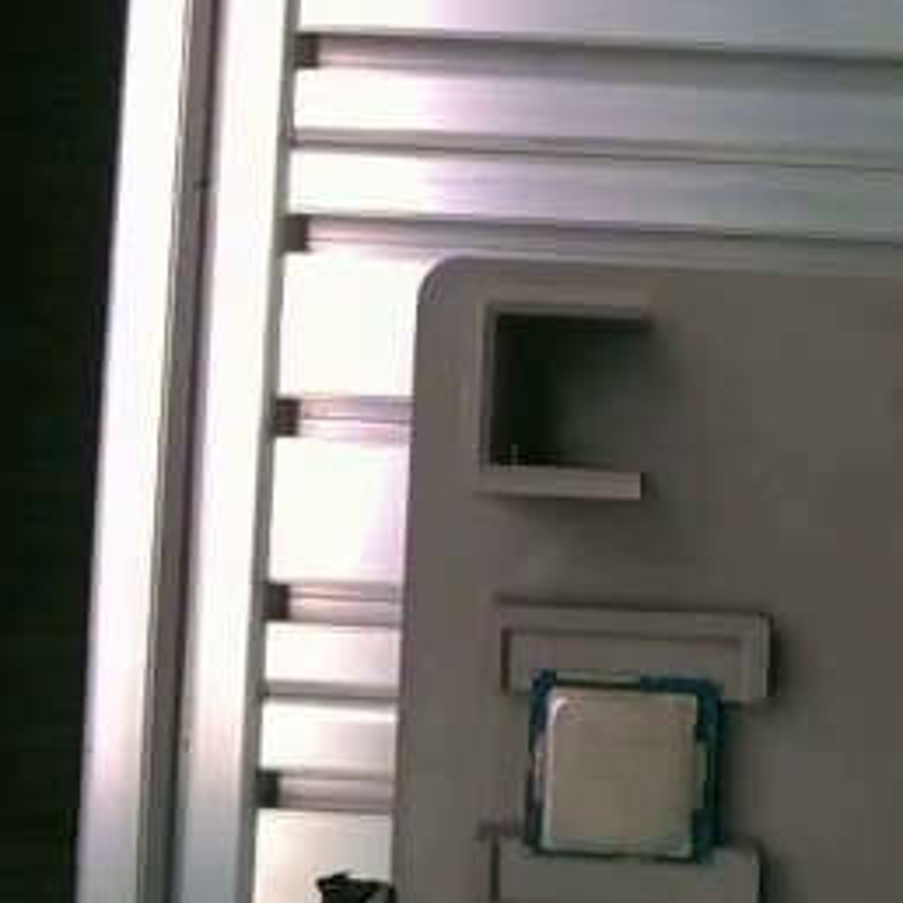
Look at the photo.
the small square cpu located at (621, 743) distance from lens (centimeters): 28
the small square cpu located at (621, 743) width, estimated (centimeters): 4
